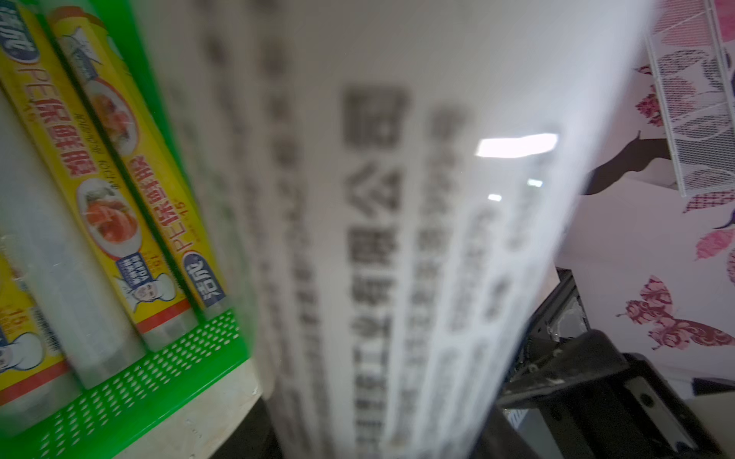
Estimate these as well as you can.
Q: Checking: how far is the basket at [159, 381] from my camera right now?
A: Approximately 19 cm.
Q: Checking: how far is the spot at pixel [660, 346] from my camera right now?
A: Approximately 64 cm.
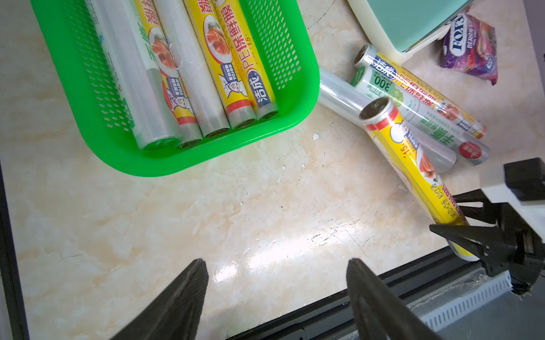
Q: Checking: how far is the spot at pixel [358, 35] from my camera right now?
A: Approximately 38 cm.
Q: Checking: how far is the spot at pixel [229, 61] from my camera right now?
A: Approximately 27 cm.
